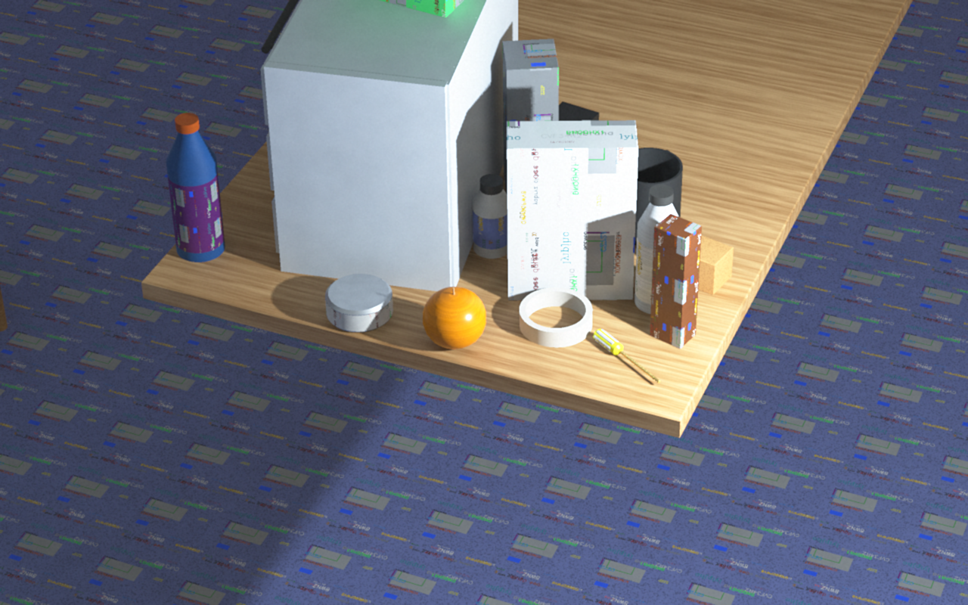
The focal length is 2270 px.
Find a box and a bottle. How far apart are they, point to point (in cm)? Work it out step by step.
Box: at (675, 280), depth ≈ 276.8 cm
Bottle: at (194, 193), depth ≈ 291.4 cm
Difference across the image ≈ 61.6 cm
Depth difference = 291.4 - 276.8 = 14.6 cm
Distance = sqrt(difference across the image^2 + depth difference^2) = sqrt(61.6^2 + 14.6^2) = 63.3 cm
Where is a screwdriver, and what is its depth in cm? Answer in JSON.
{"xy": [617, 349], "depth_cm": 280.7}
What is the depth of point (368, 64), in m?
2.774
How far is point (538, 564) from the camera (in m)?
3.843
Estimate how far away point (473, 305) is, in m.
2.794
